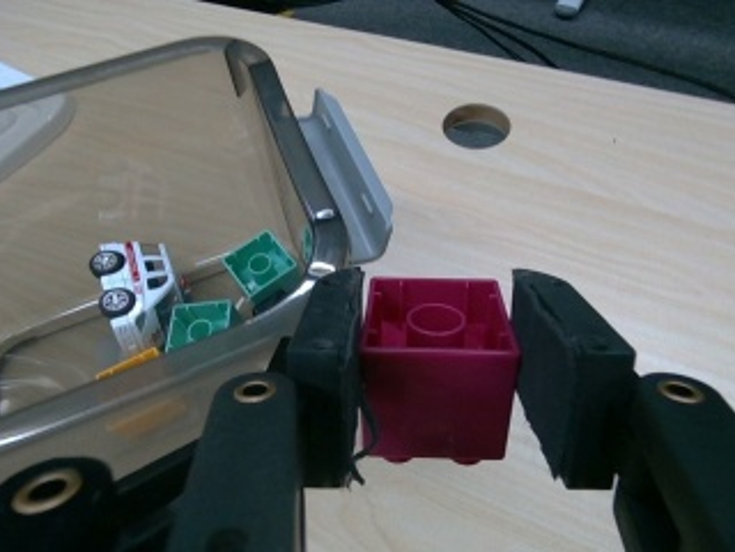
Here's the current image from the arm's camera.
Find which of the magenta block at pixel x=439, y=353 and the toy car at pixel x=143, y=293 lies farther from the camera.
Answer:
toy car
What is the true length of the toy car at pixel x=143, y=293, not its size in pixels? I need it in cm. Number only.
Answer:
6.0
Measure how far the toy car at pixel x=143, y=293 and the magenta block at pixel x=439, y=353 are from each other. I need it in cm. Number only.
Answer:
21.5
